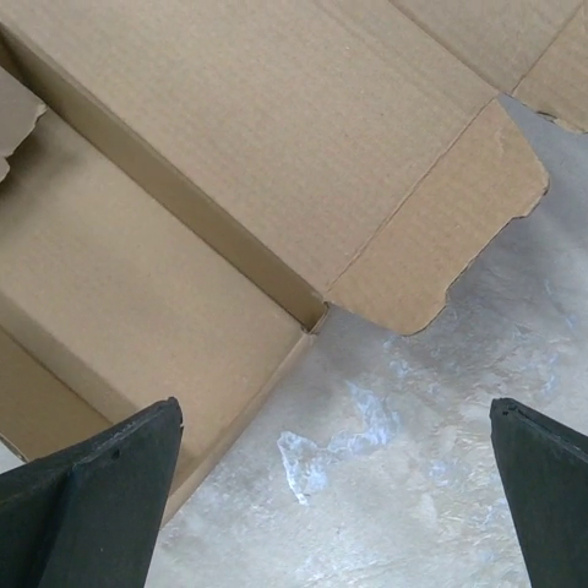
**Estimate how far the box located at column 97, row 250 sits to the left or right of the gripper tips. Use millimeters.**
left by 110mm

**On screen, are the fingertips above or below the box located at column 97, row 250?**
below

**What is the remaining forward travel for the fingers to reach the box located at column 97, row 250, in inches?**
4.0in

